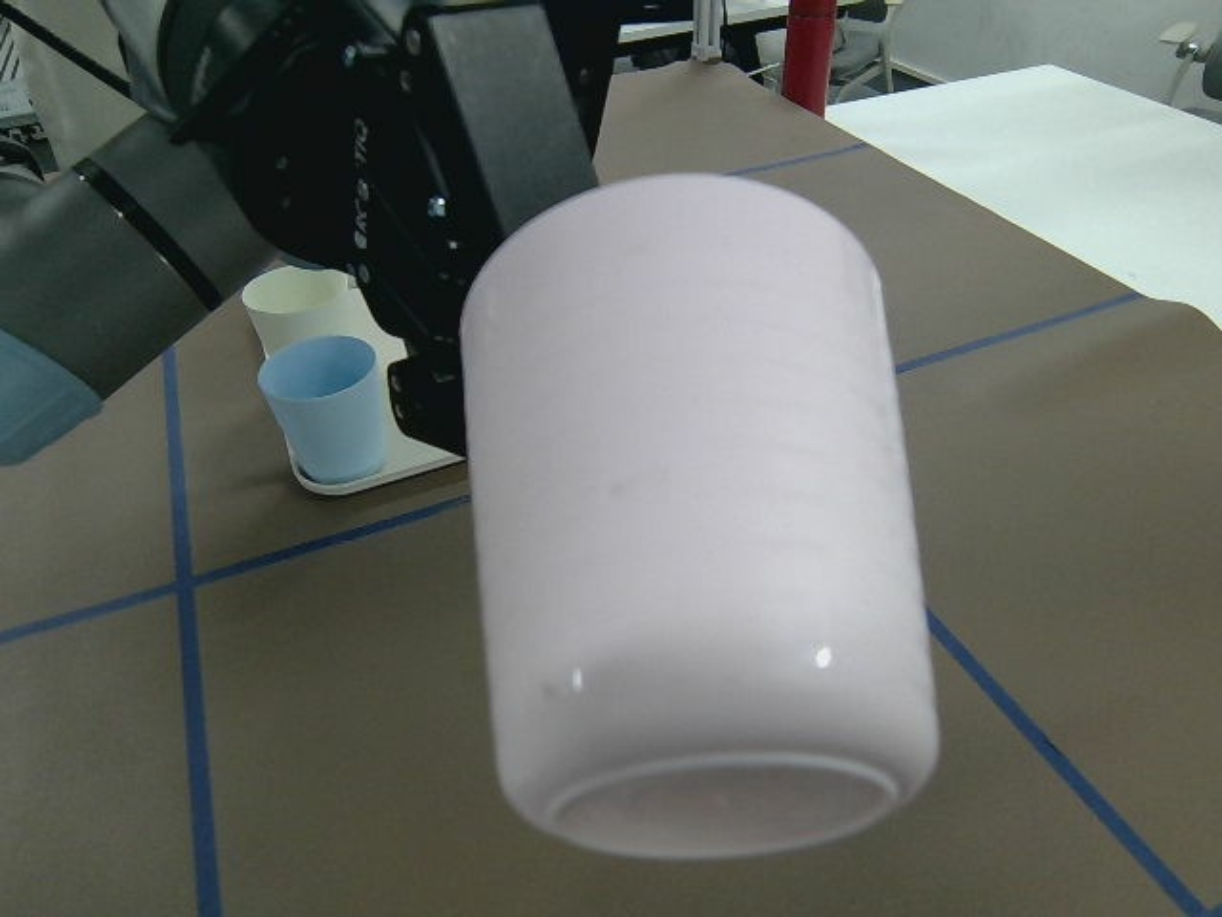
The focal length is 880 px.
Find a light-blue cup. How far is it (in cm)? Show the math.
Pixel: (319, 383)
Endpoints: (309, 338), (346, 480)
Span in the image = √((346 - 309)² + (480 - 338)²) = 147 px
Physical span ≈ 10.3 cm
Depth = focal length × physical span / span in the image = 880 × 10.3 / 147 = 61.7 cm
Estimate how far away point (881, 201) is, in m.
0.94
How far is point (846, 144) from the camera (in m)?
1.07
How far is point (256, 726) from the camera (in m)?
0.47
